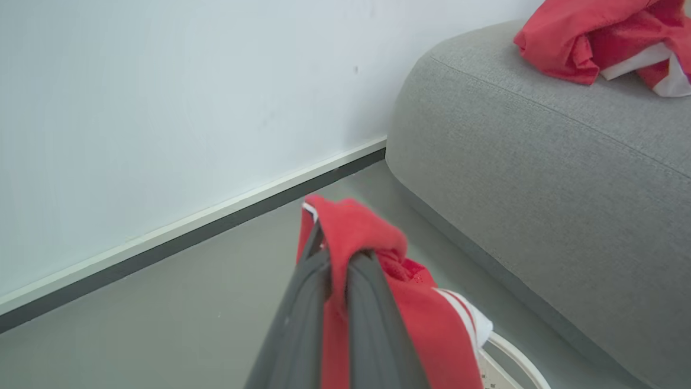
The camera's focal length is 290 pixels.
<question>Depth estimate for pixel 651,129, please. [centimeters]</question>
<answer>27.6 centimeters from the camera.</answer>
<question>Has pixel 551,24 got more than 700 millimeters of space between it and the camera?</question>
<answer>No.</answer>
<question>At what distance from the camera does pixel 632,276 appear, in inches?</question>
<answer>Approximately 11.1 inches.</answer>
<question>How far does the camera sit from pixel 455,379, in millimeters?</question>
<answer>About 95 millimeters from the camera.</answer>
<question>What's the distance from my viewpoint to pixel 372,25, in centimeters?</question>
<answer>Roughly 50.7 centimeters from the viewpoint.</answer>
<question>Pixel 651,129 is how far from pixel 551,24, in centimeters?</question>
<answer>They're about 15.2 centimeters apart.</answer>
